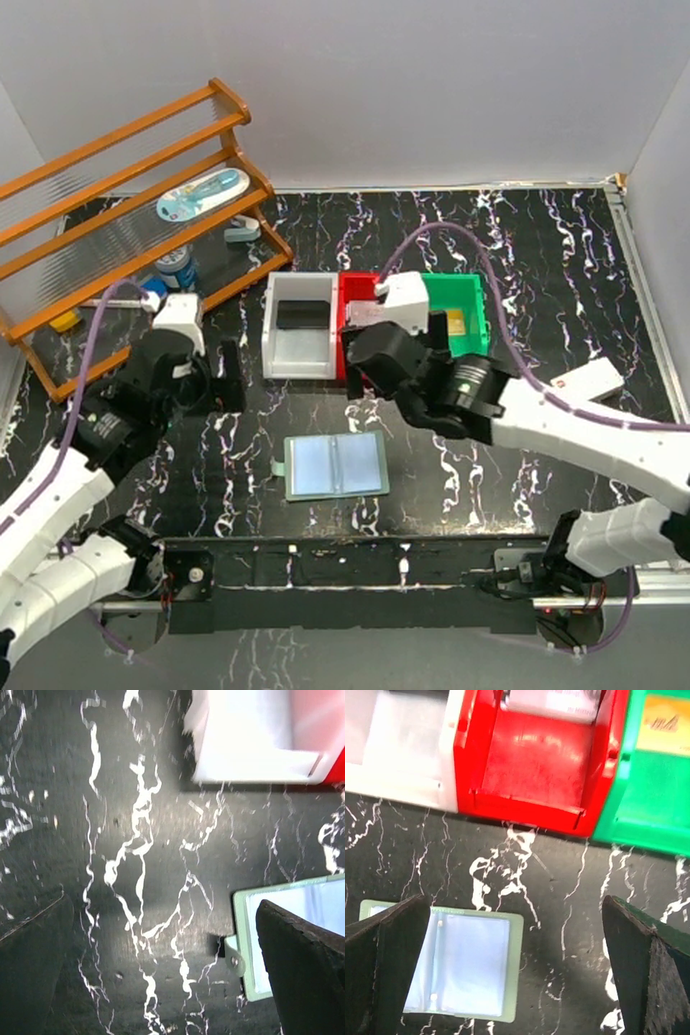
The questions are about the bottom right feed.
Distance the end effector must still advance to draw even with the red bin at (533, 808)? roughly 124 millimeters
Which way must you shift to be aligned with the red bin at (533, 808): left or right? right
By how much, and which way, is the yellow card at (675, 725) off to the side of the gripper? right 154 millimeters
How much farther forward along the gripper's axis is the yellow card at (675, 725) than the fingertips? roughly 216 millimeters
